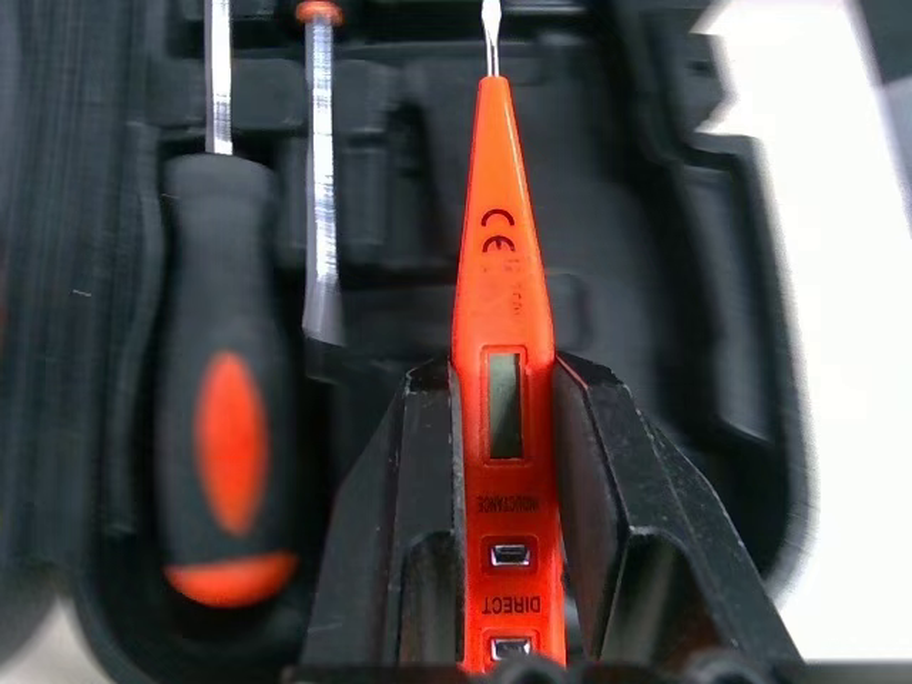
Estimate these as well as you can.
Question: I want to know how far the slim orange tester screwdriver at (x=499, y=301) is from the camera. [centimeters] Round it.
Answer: 9

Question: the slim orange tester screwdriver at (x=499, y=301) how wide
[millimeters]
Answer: 15

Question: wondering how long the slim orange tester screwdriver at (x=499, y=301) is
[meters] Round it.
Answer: 0.10

